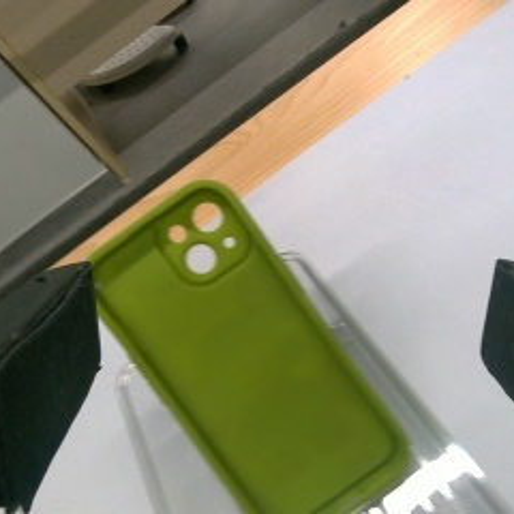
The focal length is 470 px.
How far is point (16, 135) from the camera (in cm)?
121.0
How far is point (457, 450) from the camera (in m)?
0.202
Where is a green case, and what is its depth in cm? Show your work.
Position in the image: (221, 333)
Edges: (177, 416), (317, 317)
Size in the image = sqrt((317 - 177)^2 + (416 - 317)^2) = 171 px
Real size ≈ 7.2 cm
Distance from the camera = focal length * real size / size in the image = 470 * 7.2 / 171 = 19.8 cm
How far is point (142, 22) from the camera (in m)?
1.202
